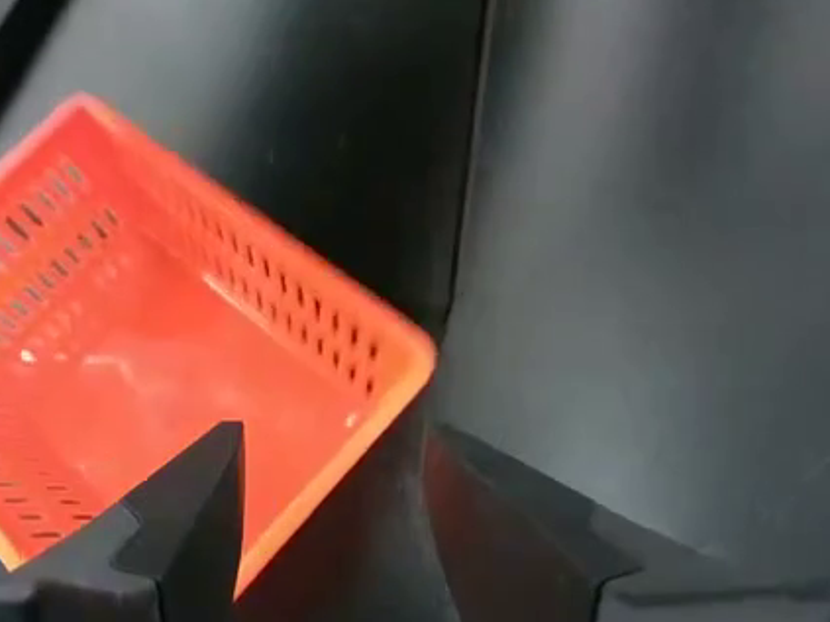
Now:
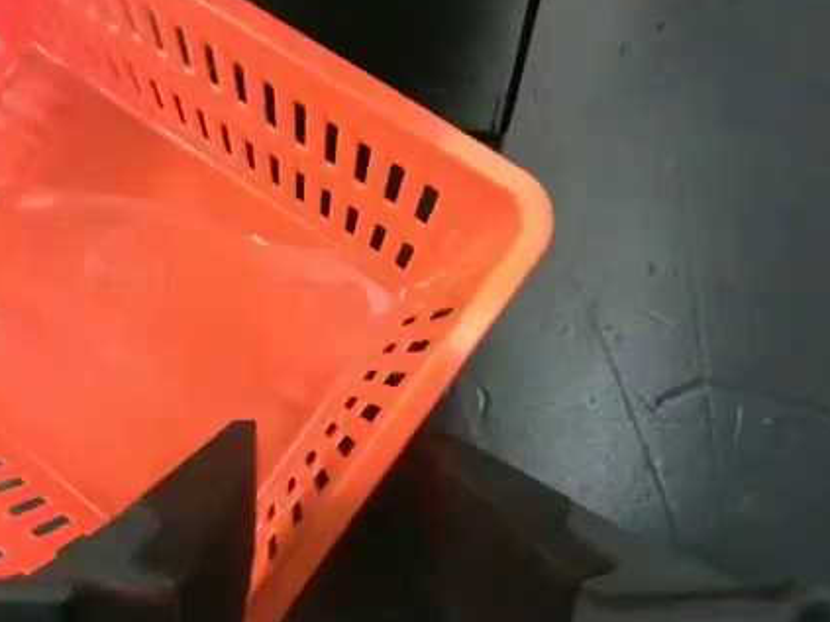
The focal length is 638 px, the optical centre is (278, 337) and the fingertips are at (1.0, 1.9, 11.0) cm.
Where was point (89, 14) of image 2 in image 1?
[173, 212]
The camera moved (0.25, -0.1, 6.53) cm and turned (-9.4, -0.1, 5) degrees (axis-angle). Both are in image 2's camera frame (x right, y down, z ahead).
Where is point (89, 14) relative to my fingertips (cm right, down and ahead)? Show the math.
Same point in image 1: (173, 212)
Lens distortion: small
With the camera's turn undone = (173, 212) rotated by (9.4, 0.1, -5) degrees = (154, 109)
Shift in y = 109 - 14 = 95 px
Pixels from centre = 109 - 337 = -228 px
Depth = (focal length · move down - pixels from centre · move ahead) / shift = (638 · (-0.1) - (-228) · 6.53) / 95 = (-63.8 - (-1488.84)) / 95 = 1425.04 / 95 = 15.0 cm
Right of the camera = (x - centre x) · depth / focal length = (89 - 278) · 15.0 / 638 = -4.4 cm
Down from the camera = (y - centre y) · depth / focal length = (14 - 337) · 15.0 / 638 = -7.6 cm
Offset = (right, down, depth) - fingertips = (-4.4, -7.6, 15.0) - (1.0, 1.9, 11.0) = (-5.4, -9.5, 4.0) cm
Between the fingers? no
